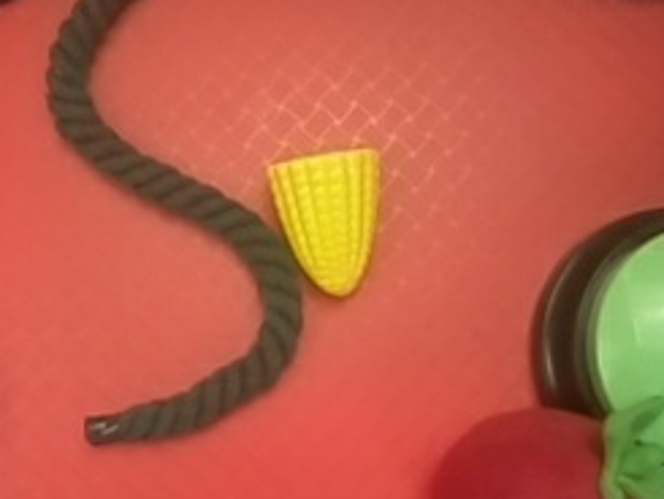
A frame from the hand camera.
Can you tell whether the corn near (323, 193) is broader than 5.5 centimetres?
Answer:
No.
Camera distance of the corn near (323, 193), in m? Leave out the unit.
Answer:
0.264
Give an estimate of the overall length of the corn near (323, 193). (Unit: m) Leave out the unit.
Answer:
0.040
